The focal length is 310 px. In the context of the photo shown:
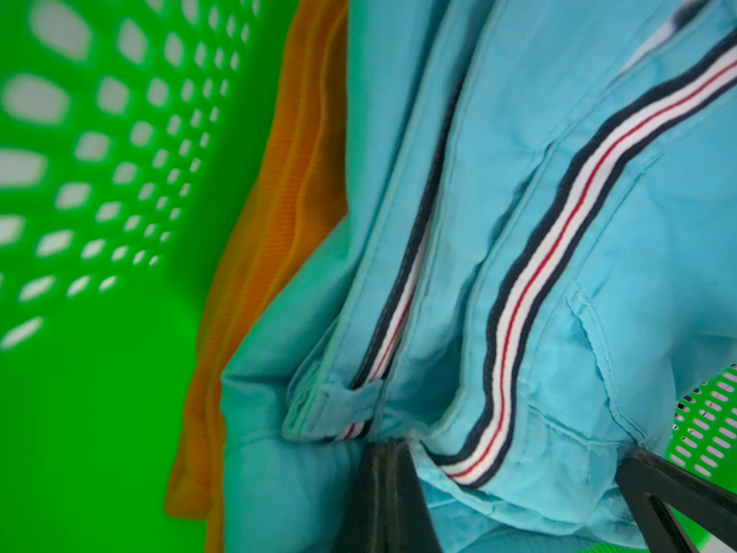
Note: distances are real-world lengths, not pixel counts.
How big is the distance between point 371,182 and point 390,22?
1.20 inches

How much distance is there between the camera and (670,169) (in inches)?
4.08

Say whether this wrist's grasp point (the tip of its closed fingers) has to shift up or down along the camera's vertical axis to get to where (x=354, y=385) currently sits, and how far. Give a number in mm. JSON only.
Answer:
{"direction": "up", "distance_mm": 21}

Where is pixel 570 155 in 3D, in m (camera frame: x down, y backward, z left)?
(-0.033, -0.089, -0.058)

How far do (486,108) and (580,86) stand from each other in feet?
0.089

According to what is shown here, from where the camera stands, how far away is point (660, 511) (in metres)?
0.115

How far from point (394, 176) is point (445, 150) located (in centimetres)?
1.5

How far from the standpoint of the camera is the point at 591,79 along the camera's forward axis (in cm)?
7.8

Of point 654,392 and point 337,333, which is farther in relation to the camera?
point 654,392

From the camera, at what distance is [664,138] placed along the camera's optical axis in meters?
0.096

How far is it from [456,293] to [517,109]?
0.048 meters

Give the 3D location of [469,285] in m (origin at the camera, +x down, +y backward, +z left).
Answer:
(0.002, -0.095, -0.031)

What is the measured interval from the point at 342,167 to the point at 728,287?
0.170m

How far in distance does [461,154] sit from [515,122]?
1.6 cm

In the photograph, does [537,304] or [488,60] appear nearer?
[488,60]

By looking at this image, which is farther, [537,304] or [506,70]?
[537,304]

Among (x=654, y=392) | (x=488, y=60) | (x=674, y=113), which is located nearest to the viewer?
(x=488, y=60)

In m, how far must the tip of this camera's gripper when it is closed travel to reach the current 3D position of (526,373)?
0.061

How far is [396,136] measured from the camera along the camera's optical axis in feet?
0.241

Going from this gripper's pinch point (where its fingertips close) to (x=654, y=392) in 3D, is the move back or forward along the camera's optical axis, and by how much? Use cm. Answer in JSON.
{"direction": "forward", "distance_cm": 4.9}

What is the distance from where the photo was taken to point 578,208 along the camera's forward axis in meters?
0.093

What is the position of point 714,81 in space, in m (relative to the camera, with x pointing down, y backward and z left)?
(-0.053, -0.088, -0.100)

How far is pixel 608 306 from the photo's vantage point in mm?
121

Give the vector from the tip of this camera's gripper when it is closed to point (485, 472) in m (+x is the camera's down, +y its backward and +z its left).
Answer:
(0.012, -0.009, -0.039)

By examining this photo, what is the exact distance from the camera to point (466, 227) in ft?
0.281

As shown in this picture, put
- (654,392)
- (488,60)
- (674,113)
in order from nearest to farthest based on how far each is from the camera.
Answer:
(488,60) → (674,113) → (654,392)

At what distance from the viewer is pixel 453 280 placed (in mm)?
90
